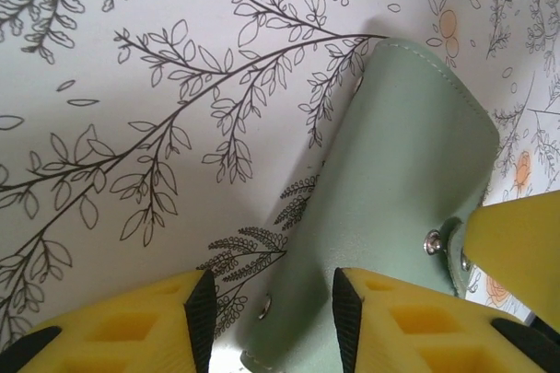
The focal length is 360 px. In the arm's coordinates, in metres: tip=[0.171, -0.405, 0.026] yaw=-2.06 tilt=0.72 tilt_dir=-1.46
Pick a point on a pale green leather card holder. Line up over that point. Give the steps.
Pale green leather card holder: at (407, 168)
Where the gripper would land: (251, 270)
Error right in the image ≈ 0.053 m
Error up in the image ≈ 0.027 m
Image right, in the arm's axes = (cos(yaw), sin(yaw)) = (cos(-2.06), sin(-2.06)) = (-0.470, -0.883)
Image up, in the arm's axes = (-sin(yaw), cos(yaw)) = (0.883, -0.470)
Move = error right × image right + error up × image up = 0.053 × (-0.470, -0.883) + 0.027 × (0.883, -0.470) = (-0.001, -0.059) m
Target = tip + move = (0.171, -0.405) + (-0.001, -0.059) = (0.170, -0.464) m
Length of the move = √((-0.001)² + (-0.059)²) = 0.059 m
Lined up before the move (within 0.02 m)? 0.059 ≥ 0.02, so no
